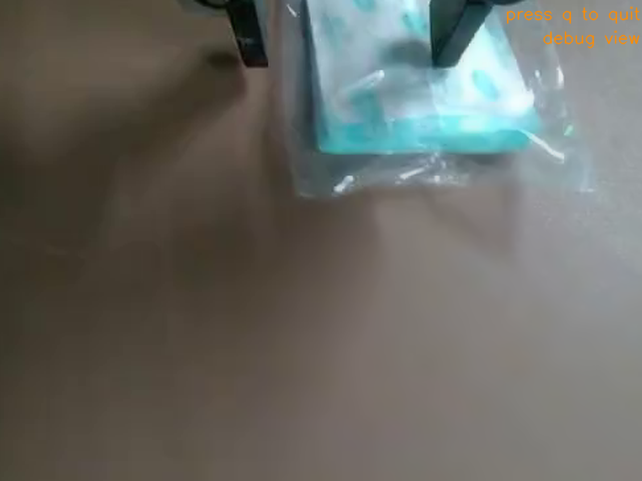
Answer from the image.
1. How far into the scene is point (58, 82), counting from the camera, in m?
~0.149 m.
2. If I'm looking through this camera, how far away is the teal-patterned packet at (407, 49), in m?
~0.157 m.
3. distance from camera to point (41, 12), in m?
~0.158 m.
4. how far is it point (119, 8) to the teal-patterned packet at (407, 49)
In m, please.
~0.093 m.
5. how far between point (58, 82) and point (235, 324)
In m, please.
~0.090 m.
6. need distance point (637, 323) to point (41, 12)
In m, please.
~0.200 m.
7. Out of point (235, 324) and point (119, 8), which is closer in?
Point (235, 324).
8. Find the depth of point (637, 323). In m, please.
~0.141 m.
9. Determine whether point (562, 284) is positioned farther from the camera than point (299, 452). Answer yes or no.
Yes.
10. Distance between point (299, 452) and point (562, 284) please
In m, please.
~0.084 m.
